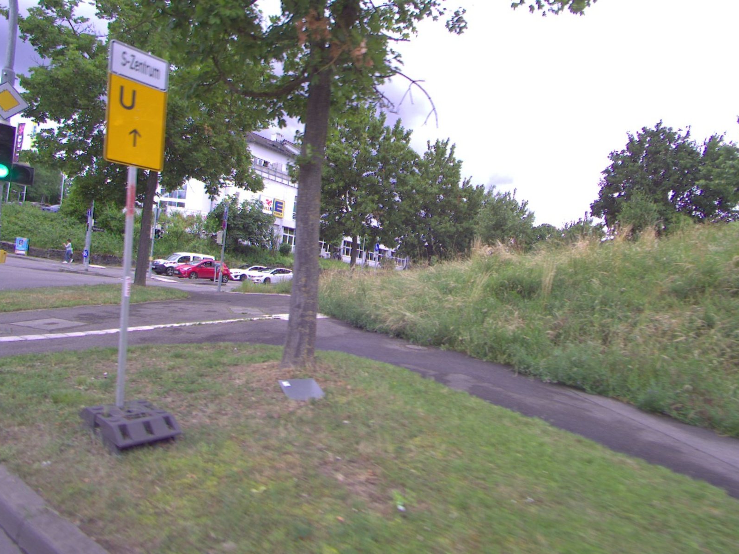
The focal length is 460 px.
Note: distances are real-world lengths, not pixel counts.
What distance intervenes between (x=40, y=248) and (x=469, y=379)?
36370mm

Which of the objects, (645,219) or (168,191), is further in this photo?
(645,219)

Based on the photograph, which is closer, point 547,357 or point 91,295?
point 547,357

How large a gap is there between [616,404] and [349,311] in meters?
6.85

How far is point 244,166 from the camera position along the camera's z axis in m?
15.6

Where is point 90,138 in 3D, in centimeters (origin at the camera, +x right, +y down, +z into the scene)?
(-850, -406, 1423)

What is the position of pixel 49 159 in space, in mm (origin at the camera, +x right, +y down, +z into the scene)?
(-9645, -3393, 14088)

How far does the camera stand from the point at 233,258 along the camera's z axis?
44.2m

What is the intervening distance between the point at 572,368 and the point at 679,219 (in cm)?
3951

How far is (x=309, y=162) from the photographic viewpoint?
5.68 meters

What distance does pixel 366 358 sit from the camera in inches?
303

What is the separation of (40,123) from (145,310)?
27.8 feet

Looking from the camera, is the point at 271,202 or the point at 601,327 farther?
the point at 271,202

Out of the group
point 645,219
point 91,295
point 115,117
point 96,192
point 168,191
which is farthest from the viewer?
point 645,219

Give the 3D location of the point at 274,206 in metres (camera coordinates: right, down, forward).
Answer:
(-11.32, -8.13, 54.92)

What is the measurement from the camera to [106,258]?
34690 mm

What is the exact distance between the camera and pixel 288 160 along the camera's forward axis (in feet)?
18.3

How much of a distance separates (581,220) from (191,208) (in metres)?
54.1

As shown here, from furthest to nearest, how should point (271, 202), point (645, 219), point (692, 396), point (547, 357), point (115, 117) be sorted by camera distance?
1. point (271, 202)
2. point (645, 219)
3. point (547, 357)
4. point (692, 396)
5. point (115, 117)

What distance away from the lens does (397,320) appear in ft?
35.4

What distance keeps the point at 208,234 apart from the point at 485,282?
37202 millimetres

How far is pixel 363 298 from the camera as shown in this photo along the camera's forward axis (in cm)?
1284

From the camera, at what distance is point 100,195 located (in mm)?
15818
